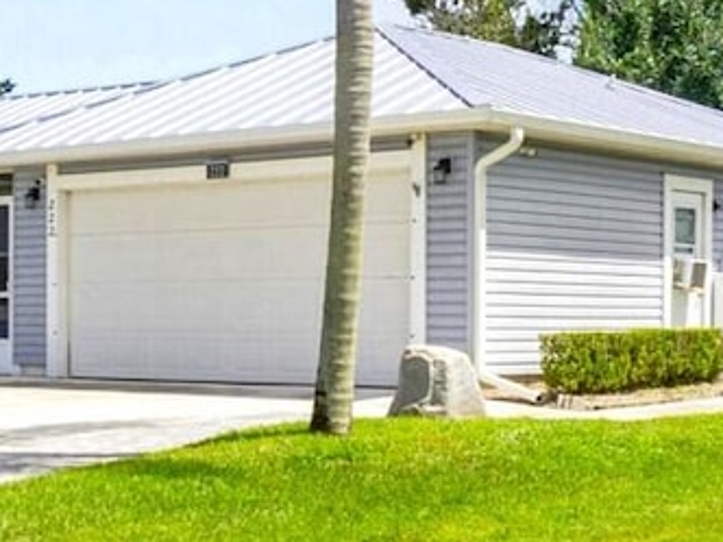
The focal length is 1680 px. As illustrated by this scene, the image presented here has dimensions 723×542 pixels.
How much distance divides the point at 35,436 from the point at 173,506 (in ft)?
10.2

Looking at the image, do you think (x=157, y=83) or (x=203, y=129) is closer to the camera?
(x=203, y=129)

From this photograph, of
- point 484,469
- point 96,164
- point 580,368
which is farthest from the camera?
point 96,164

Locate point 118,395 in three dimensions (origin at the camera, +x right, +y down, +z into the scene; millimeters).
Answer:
(-2269, 1159, 15746)

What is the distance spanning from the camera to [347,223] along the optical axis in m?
10.7

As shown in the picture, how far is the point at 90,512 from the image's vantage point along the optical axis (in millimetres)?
9006

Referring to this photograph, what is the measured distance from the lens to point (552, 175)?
1613 centimetres

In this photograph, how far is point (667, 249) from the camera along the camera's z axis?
17.9 meters

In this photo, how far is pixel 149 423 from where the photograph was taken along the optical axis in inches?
500

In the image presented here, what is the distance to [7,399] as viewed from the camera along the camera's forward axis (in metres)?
15.5

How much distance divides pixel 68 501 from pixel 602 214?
8.84 m

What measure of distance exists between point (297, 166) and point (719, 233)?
520cm

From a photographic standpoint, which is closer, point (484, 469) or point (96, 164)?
point (484, 469)

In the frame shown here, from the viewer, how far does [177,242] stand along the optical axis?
1757 centimetres

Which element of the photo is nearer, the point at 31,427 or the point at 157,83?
the point at 31,427

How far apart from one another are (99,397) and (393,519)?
6964 millimetres

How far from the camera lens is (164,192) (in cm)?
1774

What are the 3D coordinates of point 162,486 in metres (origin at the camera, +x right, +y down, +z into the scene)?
(-1.13, 1.22, 9.58)

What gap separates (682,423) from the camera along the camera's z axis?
12.3 m

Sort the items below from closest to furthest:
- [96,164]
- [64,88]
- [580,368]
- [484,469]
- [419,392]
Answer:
[484,469] < [419,392] < [580,368] < [96,164] < [64,88]

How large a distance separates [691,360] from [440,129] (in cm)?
330

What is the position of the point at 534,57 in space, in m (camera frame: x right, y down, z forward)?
(2.27, -2.80, 22.03)

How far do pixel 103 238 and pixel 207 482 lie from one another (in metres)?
8.91
